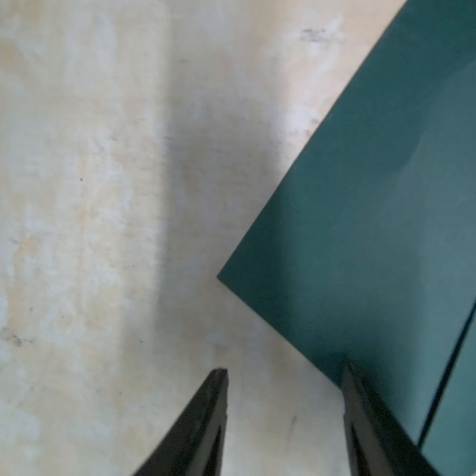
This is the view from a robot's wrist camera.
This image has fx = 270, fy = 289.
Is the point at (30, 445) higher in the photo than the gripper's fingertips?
no
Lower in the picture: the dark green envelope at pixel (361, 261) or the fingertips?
the fingertips
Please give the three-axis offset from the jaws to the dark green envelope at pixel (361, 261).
right 3.0 centimetres, up 3.7 centimetres, forward 1.9 centimetres
